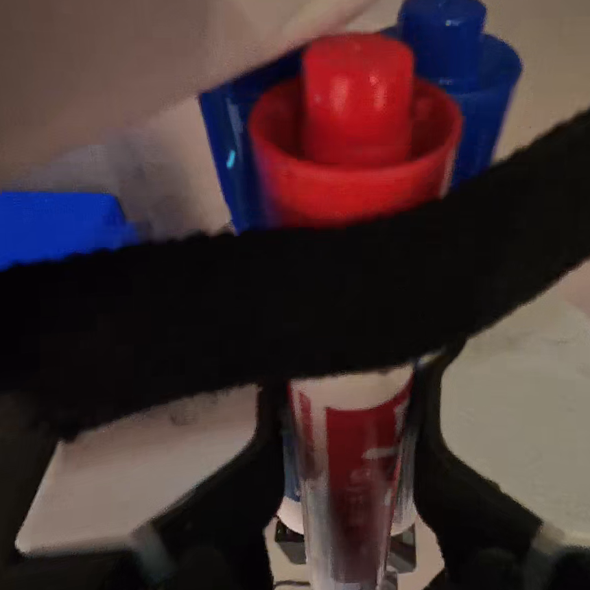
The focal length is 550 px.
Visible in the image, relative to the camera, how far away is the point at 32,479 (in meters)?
0.074

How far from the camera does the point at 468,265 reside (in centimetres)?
5.1

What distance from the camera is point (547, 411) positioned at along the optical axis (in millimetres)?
76

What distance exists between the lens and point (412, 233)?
0.049 metres

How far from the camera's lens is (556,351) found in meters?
0.084

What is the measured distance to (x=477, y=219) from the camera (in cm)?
4.9

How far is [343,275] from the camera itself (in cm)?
5.1
